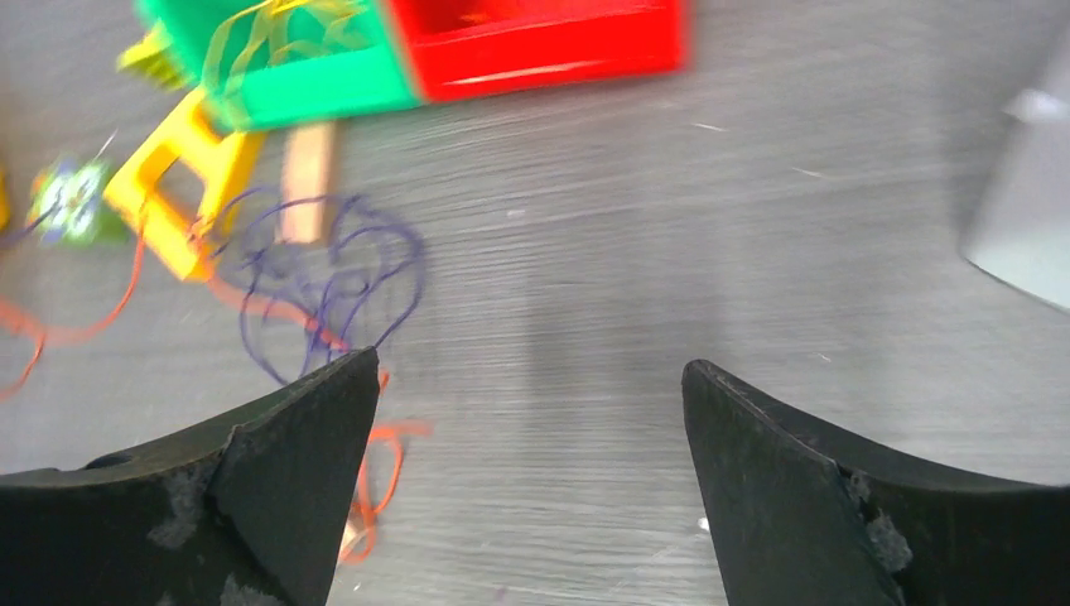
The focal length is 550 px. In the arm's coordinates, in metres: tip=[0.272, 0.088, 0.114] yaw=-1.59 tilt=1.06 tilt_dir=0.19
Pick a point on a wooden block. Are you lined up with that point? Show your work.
Wooden block: pixel (309, 144)
Spot straight below the gripper: (609, 373)
Error right in the image ≈ -0.158 m
Error up in the image ≈ 0.123 m
Image right, in the arm's axes = (cos(yaw), sin(yaw)) = (cos(-1.59), sin(-1.59)) = (-0.019, -1.000)
Image up, in the arm's axes = (-sin(yaw), cos(yaw)) = (1.000, -0.019)
Move = error right × image right + error up × image up = -0.158 × (-0.019, -1.000) + 0.123 × (1.000, -0.019) = (0.126, 0.156) m
New position = tip + move = (0.272, 0.088) + (0.126, 0.156) = (0.398, 0.244) m
Distance to move = √(0.126² + 0.156²) = 0.201 m
Lined up (within 0.02 m)? 0.201 ≥ 0.02, so no
